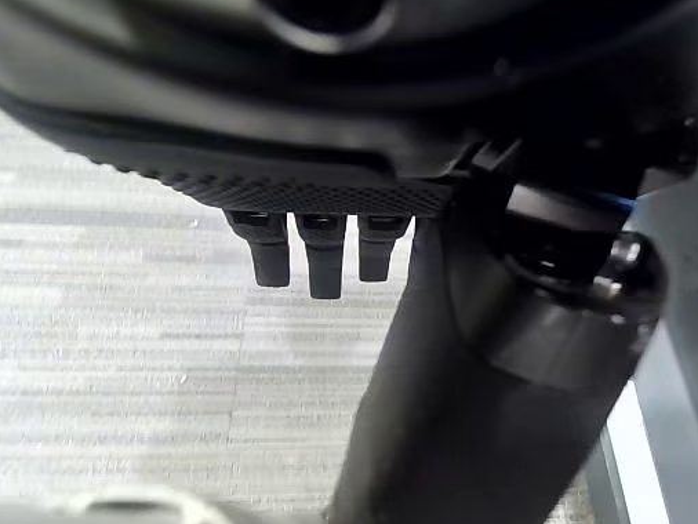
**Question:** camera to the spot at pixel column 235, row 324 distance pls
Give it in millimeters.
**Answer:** Approximately 593mm.

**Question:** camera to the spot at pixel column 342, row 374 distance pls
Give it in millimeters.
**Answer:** Approximately 568mm.

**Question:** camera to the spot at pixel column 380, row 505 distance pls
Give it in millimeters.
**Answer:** Approximately 67mm.

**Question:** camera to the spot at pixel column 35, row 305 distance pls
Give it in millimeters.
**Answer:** Approximately 590mm.

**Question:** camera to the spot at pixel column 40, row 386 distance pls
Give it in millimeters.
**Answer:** Approximately 539mm.

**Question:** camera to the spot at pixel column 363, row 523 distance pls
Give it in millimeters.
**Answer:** Approximately 71mm.

